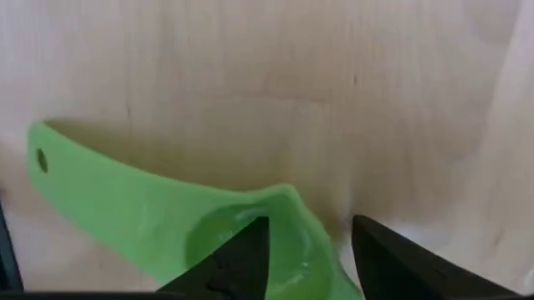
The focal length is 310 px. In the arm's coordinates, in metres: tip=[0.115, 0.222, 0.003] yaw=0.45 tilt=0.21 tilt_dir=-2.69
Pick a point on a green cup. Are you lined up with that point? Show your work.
Green cup: at (300, 272)
Where the gripper would land: (310, 227)
Offset right in the picture ≈ -0.003 m
Offset up in the picture ≈ -0.020 m
Picture right, in the arm's axes = (cos(yaw), sin(yaw)) = (cos(0.45), sin(0.45)) = (0.900, 0.435)
Picture up, in the arm's axes = (-sin(yaw), cos(yaw)) = (-0.435, 0.900)
Move = offset right × picture right + offset up × picture up = -0.003 × (0.900, 0.435) + (-0.020) × (-0.435, 0.900) = (0.006, -0.019) m
Goal = tip + move = (0.115, 0.222) + (0.006, -0.019) = (0.121, 0.203) m
Distance to move = √(0.006² + (-0.019)²) = 0.01992 m
Lined up (within 0.02 m)? 0.01992 < 0.02, so yes
